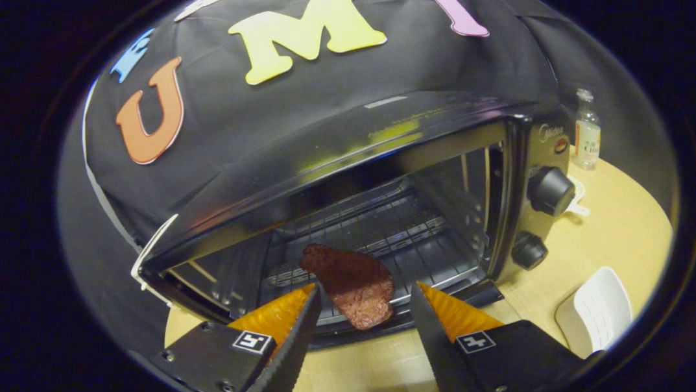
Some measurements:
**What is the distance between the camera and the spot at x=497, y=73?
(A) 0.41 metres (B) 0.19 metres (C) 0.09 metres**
(A)

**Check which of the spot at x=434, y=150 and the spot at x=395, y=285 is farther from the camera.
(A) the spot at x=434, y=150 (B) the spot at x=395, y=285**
(B)

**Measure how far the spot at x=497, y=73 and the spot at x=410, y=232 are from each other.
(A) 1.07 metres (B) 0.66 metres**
(B)

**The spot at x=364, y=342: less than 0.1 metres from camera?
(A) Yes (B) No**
(B)

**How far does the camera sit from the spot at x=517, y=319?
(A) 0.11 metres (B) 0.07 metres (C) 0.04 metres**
(A)

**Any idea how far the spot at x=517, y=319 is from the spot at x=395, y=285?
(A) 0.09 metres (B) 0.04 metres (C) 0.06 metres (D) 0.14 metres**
(D)

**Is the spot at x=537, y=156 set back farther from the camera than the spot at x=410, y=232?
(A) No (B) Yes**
(A)

